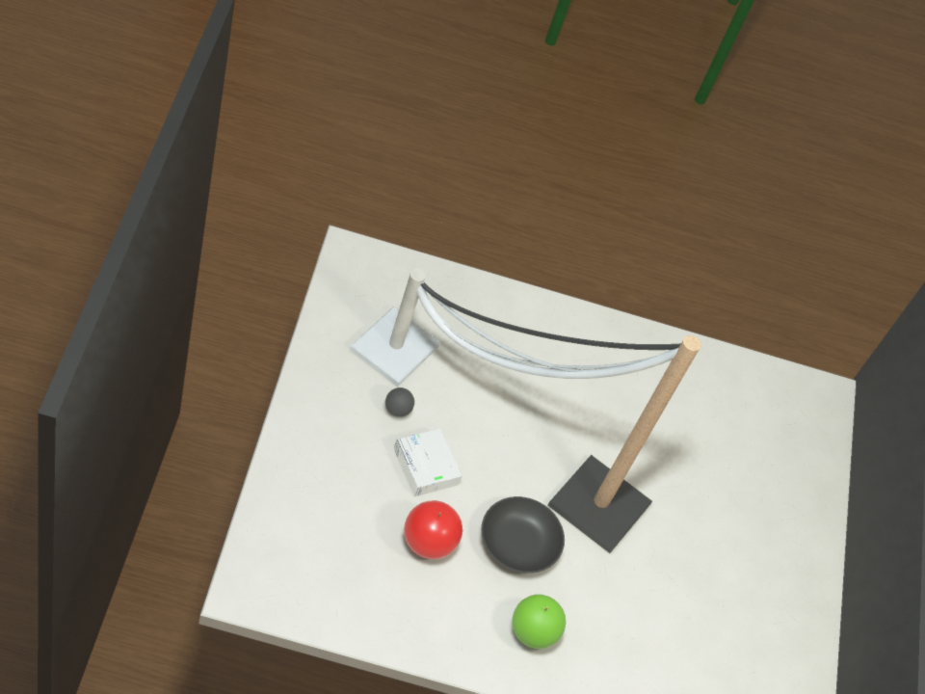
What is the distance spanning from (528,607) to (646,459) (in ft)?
1.18

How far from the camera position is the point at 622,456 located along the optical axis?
2224 millimetres

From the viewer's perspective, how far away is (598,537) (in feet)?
7.55

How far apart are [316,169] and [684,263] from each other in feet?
2.70

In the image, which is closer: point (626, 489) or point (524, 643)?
point (524, 643)

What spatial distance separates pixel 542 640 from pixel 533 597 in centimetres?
5.9

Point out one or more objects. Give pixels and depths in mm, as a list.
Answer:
- bowl (522, 534): 2292 mm
- box (427, 462): 2298 mm

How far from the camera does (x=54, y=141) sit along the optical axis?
3.38 meters

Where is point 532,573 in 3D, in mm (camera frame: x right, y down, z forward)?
(96, 310, 2237)

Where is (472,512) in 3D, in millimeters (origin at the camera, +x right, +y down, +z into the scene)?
(14, 233, 2300)

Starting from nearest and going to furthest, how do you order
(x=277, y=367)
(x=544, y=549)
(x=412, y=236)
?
(x=544, y=549) → (x=277, y=367) → (x=412, y=236)

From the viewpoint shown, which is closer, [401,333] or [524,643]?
[524,643]

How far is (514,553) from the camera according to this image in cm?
227.1

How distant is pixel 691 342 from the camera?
6.614 ft

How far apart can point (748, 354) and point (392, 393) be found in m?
0.60

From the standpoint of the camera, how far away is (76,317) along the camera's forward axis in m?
3.15

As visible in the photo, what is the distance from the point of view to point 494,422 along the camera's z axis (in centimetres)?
239.3

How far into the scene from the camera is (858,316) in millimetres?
3576
